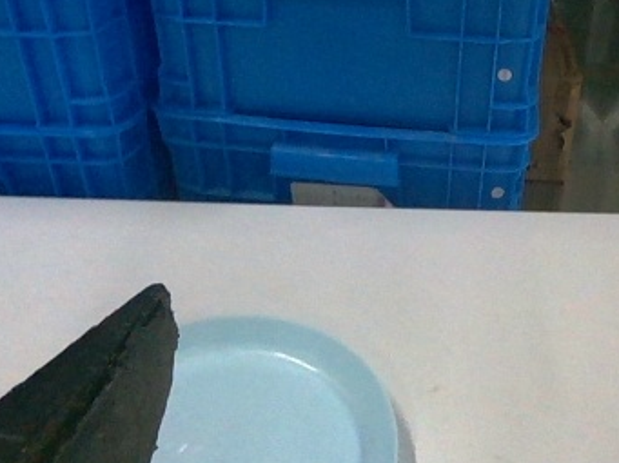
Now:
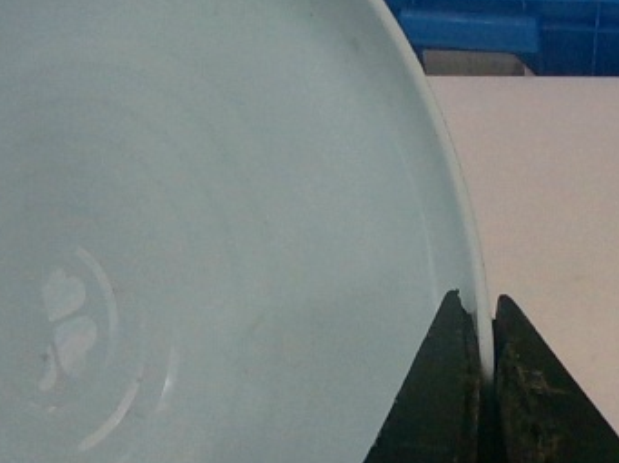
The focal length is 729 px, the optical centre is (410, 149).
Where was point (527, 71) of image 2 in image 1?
[388, 203]
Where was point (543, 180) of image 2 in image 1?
[402, 300]
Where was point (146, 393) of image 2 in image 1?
hidden
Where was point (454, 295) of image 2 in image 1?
on the gripper
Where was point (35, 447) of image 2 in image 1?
out of view
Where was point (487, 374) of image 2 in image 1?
on the gripper
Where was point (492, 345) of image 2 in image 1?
on the gripper
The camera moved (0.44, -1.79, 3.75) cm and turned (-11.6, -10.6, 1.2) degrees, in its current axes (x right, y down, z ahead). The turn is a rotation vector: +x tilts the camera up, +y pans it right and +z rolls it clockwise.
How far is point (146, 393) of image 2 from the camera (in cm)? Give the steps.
Match in image 1: hidden, so can't triangulate
Estimated depth ≈ 12.7 cm
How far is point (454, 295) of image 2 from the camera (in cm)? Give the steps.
Match in image 1: it moves with the camera, so can't triangulate
Estimated depth ≈ 9.2 cm
